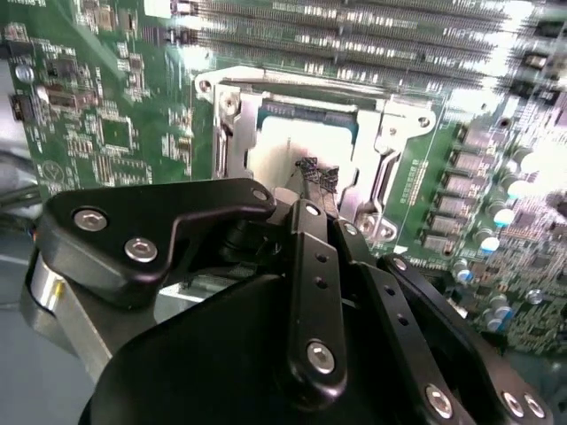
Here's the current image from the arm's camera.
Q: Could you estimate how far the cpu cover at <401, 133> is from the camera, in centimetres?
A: 14.7 centimetres
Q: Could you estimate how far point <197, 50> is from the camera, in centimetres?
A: 14.6 centimetres
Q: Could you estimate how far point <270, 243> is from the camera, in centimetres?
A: 11.3 centimetres
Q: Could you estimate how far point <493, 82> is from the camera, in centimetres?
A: 13.4 centimetres
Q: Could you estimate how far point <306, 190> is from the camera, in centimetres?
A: 13.8 centimetres
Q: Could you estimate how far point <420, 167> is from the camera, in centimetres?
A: 15.6 centimetres
